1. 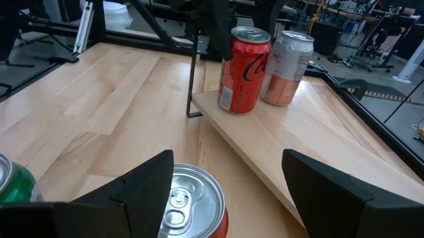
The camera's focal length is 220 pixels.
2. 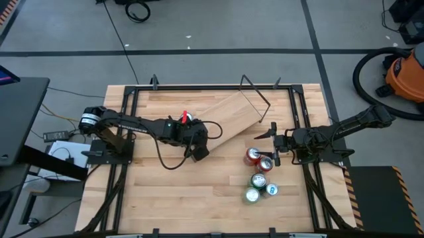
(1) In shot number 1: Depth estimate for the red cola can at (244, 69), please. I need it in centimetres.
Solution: About 30.8 cm.
